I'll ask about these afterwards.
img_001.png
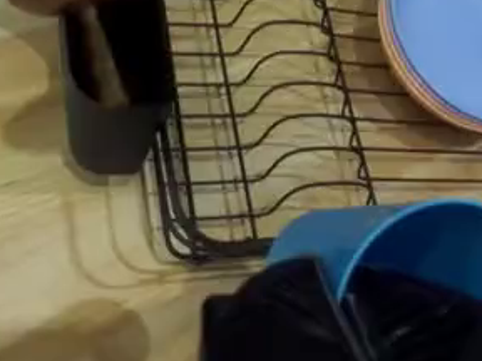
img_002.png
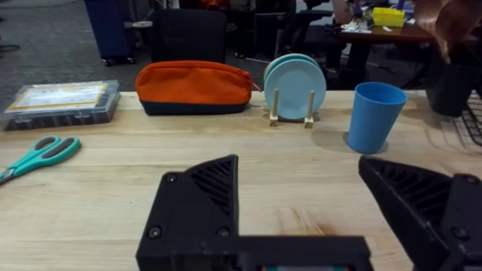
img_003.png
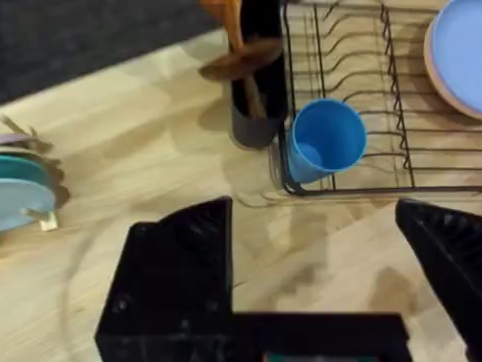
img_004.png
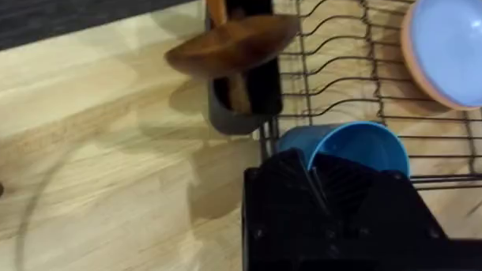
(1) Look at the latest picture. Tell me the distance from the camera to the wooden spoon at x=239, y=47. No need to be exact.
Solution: The range from the camera to the wooden spoon at x=239, y=47 is 4in.
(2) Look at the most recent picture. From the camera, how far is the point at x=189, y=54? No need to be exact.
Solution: The distance from the camera to the point at x=189, y=54 is 4in.
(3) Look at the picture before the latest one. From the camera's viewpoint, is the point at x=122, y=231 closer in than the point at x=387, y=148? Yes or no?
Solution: yes
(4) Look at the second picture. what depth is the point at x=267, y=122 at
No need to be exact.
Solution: The point at x=267, y=122 is at a depth of 22in.
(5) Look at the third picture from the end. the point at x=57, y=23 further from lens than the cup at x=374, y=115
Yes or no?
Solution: yes
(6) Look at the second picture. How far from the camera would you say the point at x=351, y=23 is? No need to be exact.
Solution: From the lens, the point at x=351, y=23 is about 64in away.
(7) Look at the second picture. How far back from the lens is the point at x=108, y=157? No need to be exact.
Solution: The z-distance from the camera to the point at x=108, y=157 is 18in.
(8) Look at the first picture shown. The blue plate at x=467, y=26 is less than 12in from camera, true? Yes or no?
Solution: no
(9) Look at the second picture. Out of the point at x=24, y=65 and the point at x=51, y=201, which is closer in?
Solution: Of the point at x=24, y=65 and the point at x=51, y=201, the one in front from the camera's view is the point at x=51, y=201.
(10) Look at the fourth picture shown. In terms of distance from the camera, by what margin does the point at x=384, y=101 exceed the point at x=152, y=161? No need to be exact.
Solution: Relative to the camera, the point at x=384, y=101 is deeper than the point at x=152, y=161 by 4in.
